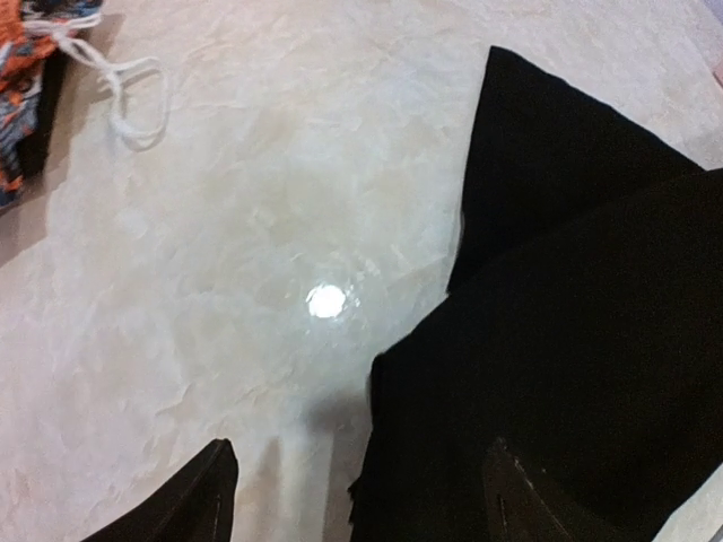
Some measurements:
<question>what is distance of the spot at pixel (246, 309) to the camera</question>
<answer>188 millimeters.</answer>
<question>Depth reading at the spot at pixel (103, 186)?</question>
<answer>199 millimeters.</answer>
<question>Compute the depth of the spot at pixel (624, 347) in camera coordinates.</question>
<answer>160 millimeters.</answer>
<question>the depth at the spot at pixel (188, 125)?</question>
<answer>212 millimeters.</answer>
